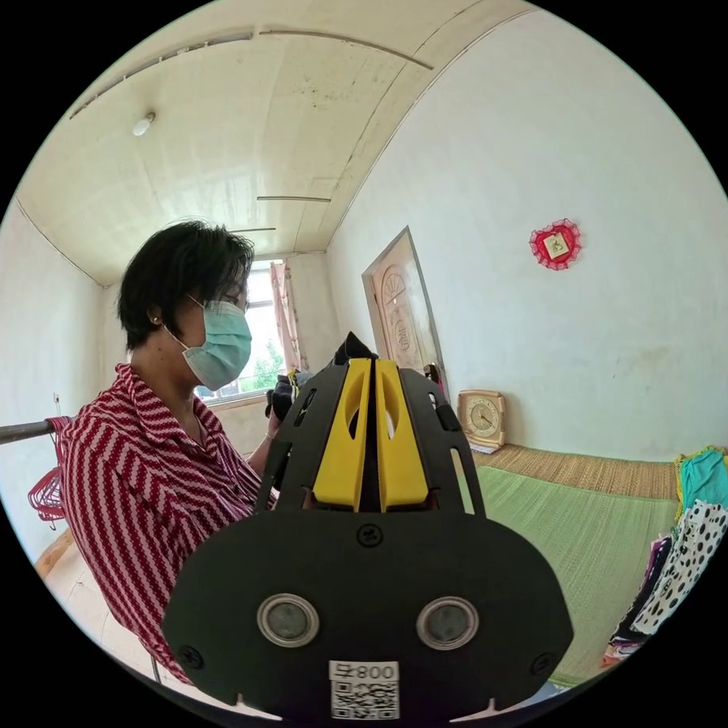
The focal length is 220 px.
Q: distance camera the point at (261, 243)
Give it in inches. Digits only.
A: 112.9
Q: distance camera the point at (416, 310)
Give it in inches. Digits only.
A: 71.5
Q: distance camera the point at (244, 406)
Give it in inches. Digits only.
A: 121.5
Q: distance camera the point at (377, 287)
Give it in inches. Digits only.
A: 94.4
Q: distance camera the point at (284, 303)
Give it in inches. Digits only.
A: 129.8
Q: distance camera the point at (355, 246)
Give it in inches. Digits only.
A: 99.6
